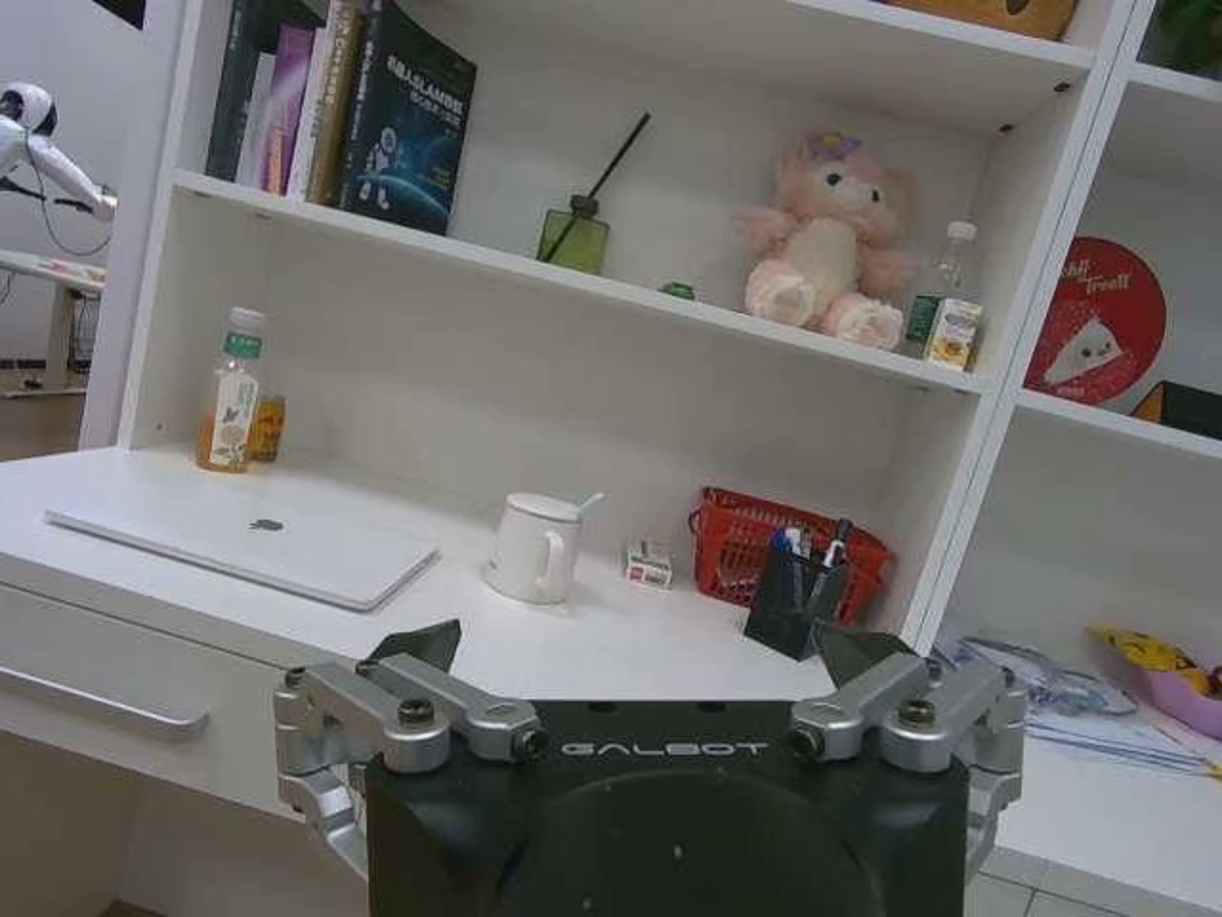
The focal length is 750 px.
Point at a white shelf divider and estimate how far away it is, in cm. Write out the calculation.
Location: (468, 256)
Edge pixels: (176, 182), (983, 388)
Size in the image = sqrt((983 - 176)**2 + (388 - 182)**2) = 833 px
Physical size ~ 95.0 cm
Depth = focal length * physical size / size in the image = 750 * 95.0 / 833 = 85.5 cm
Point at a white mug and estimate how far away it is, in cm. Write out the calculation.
Location: (531, 562)
Edge pixels: (497, 537), (574, 559)
Size in the image = sqrt((574 - 497)**2 + (559 - 537)**2) = 80 px
Physical size ~ 8.2 cm
Depth = focal length * physical size / size in the image = 750 * 8.2 / 80 = 76.9 cm
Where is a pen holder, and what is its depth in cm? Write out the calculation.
Location: (799, 593)
Edge pixels: (780, 651), (810, 561)
Size in the image = sqrt((810 - 780)**2 + (651 - 561)**2) = 95 px
Physical size ~ 10.6 cm
Depth = focal length * physical size / size in the image = 750 * 10.6 / 95 = 83.7 cm
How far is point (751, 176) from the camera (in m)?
1.03
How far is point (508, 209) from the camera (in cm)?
106.5
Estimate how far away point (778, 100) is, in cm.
100.9
